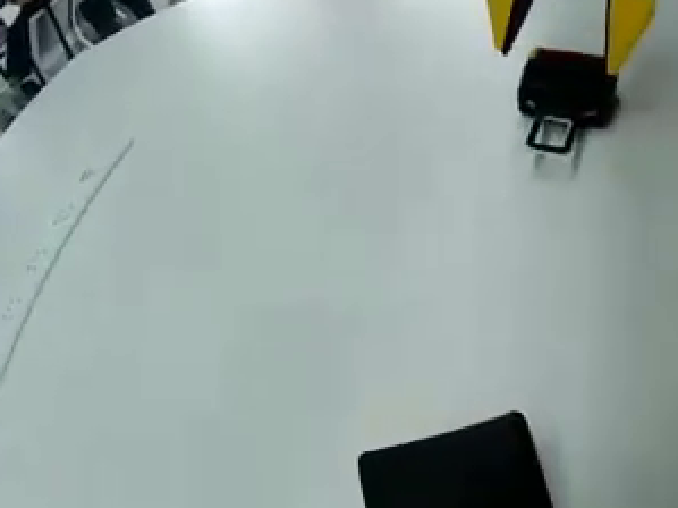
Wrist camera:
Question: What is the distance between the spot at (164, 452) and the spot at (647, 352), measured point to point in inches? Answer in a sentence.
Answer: The straight-line distance between the spot at (164, 452) and the spot at (647, 352) is 7.6 in.

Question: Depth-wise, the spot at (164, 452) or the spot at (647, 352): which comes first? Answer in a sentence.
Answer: Between the spot at (164, 452) and the spot at (647, 352), the one closer to the camera is the spot at (647, 352).

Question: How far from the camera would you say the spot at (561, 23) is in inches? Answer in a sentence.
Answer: The distance from the camera to the spot at (561, 23) is 11.5 in.

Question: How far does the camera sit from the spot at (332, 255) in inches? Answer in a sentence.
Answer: From the lens, the spot at (332, 255) is about 8.3 in away.

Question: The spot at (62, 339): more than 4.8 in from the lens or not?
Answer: Yes.

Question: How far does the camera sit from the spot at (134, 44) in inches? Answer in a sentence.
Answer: By my estimate, the spot at (134, 44) is 23.0 in from the camera.

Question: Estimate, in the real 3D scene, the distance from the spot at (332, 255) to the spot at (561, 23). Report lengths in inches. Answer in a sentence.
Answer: The Euclidean distance from the spot at (332, 255) to the spot at (561, 23) measures 9.5 in.

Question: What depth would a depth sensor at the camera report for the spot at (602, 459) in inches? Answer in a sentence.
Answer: The spot at (602, 459) lies at roughly 4.9 in from the camera.

